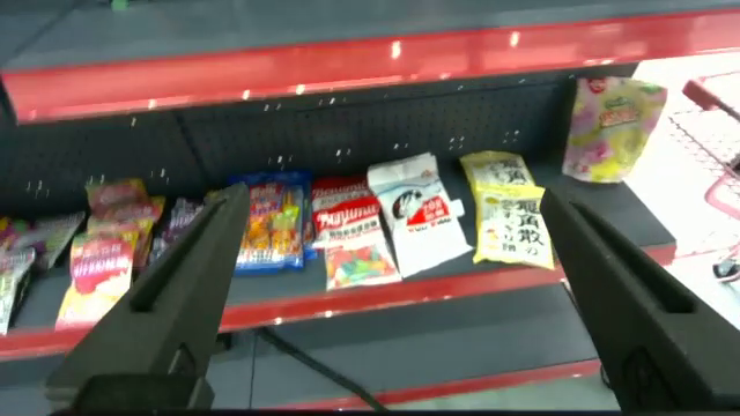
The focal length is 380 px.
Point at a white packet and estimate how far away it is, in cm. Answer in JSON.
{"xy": [405, 183], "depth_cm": 72.0}
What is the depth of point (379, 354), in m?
0.957
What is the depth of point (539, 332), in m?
0.987
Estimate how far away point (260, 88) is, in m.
0.337
